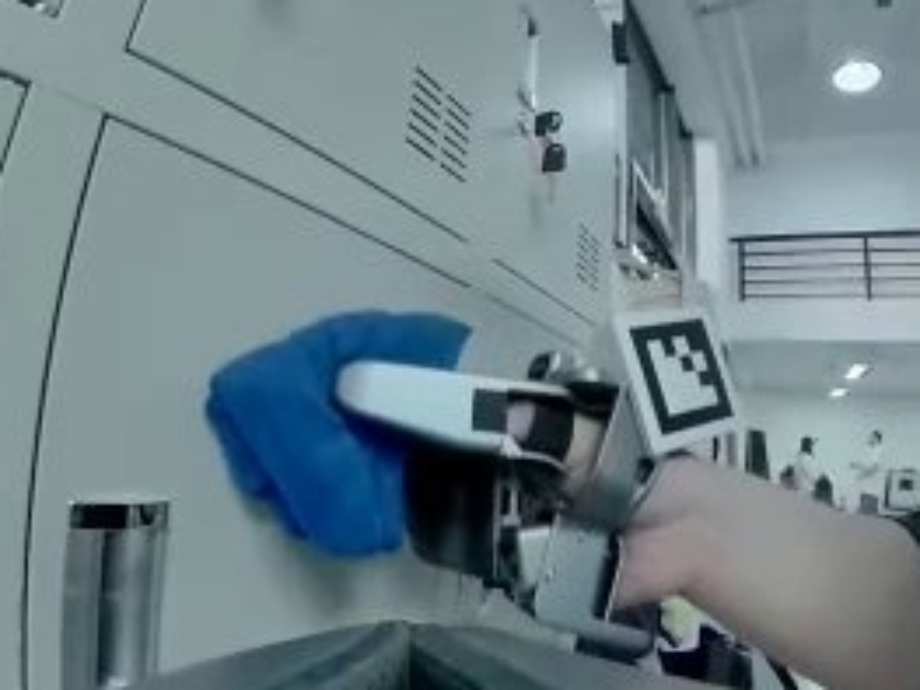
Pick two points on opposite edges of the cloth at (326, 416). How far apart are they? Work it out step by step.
Actual size ≈ 8.7 cm
Edges: (210, 381), (400, 439)
Size in the image = √((400 - 210)² + (439 - 381)²) = 199 px
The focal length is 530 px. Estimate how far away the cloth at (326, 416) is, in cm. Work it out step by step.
Depth = focal length · actual size / size in the image = 530 · 8.7 / 199 = 23.2 cm
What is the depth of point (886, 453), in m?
4.598
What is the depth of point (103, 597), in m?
0.183
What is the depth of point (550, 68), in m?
0.499
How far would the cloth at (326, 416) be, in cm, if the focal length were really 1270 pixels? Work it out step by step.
Depth = focal length · actual size / size in the image = 1270 · 8.7 / 199 = 55.5 cm
